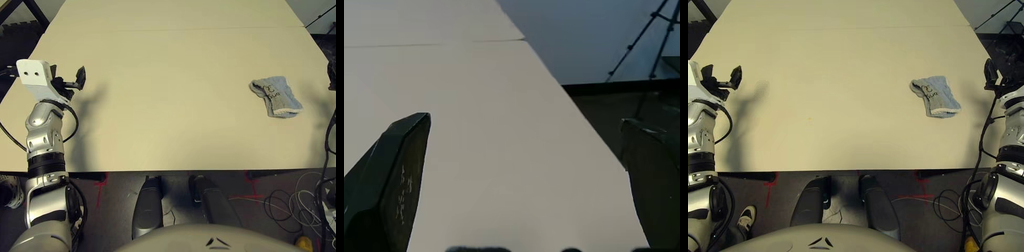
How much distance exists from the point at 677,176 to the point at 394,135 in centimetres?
8.0

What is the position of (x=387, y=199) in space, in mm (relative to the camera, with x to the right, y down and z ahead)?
(-32, 19, 85)

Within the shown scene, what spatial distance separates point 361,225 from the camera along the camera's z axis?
3.06 inches

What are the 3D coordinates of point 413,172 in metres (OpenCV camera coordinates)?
(-0.032, 0.015, 0.106)

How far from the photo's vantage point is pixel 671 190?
0.294 feet

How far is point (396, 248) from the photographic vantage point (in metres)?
0.090

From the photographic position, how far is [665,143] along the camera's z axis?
0.318 ft

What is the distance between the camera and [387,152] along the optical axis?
0.094 meters

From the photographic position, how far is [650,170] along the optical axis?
101 mm

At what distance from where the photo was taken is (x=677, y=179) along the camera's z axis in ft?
0.287

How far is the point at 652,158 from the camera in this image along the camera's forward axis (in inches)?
3.97

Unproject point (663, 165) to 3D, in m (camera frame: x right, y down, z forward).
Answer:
(0.042, 0.011, 0.095)

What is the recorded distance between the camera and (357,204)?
78 millimetres
